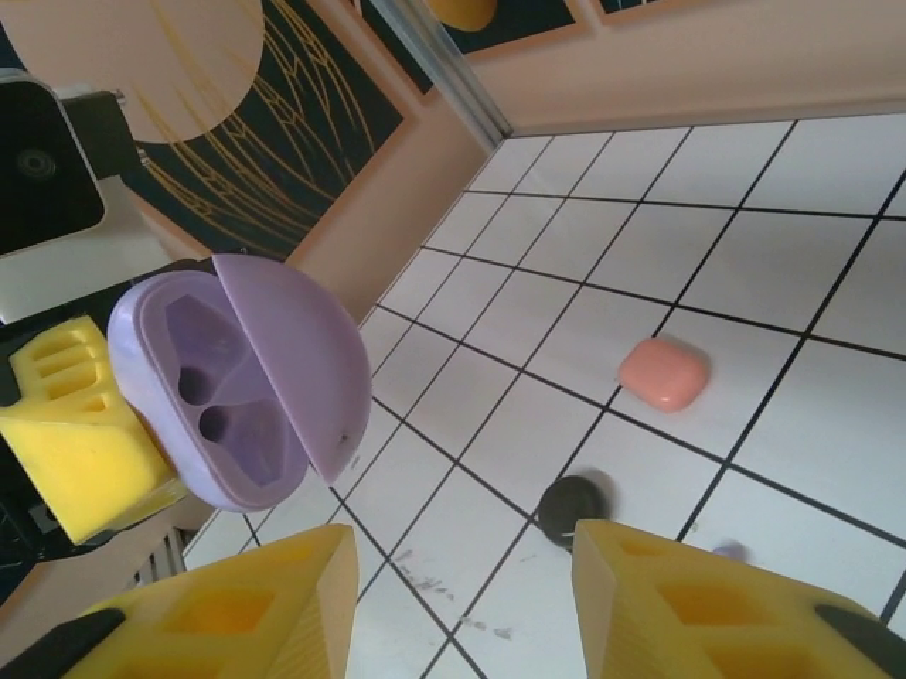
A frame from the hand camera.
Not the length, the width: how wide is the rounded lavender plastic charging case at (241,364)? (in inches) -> Around 1.7 in
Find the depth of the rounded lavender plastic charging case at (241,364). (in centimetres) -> Around 10.4 cm
